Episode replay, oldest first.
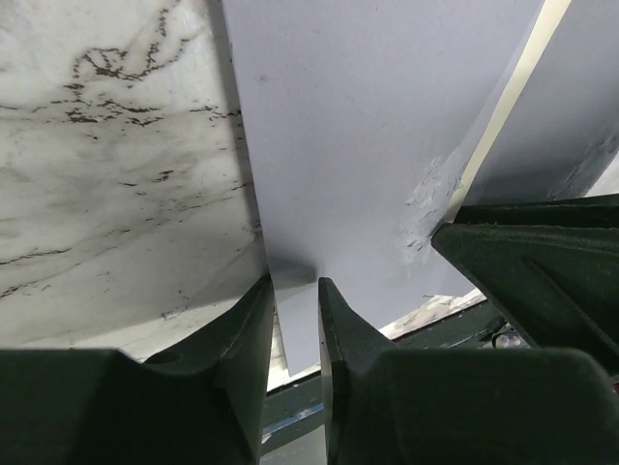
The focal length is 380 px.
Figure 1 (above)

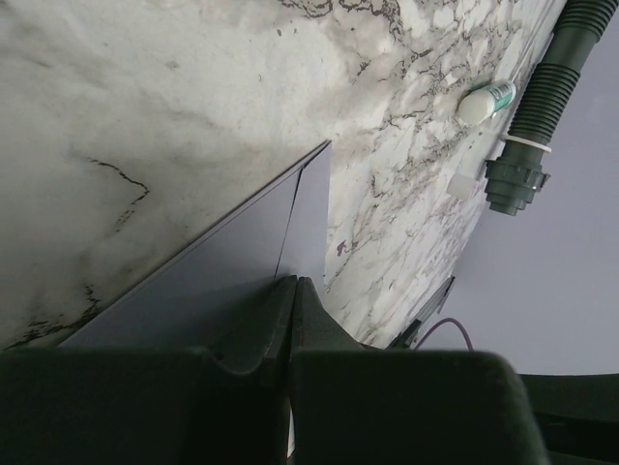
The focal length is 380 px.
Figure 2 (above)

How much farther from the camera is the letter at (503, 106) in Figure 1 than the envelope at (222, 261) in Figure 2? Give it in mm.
26 mm.

